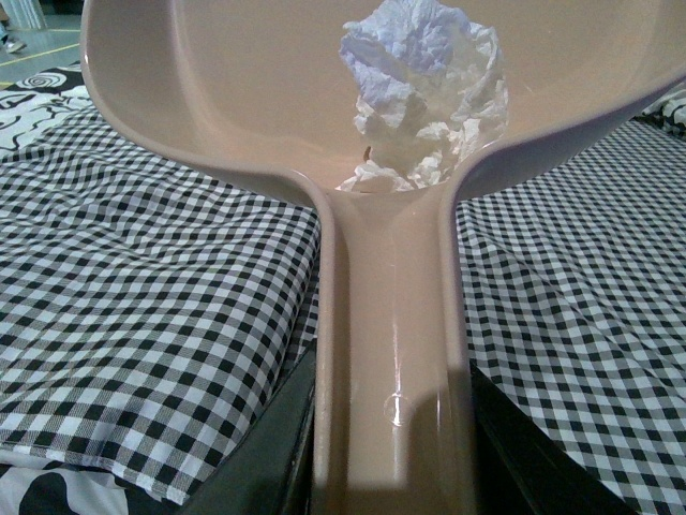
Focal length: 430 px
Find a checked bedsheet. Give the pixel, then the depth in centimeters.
column 139, row 300, 36.5 cm
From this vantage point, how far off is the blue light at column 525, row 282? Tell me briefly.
I can't see the blue light here.
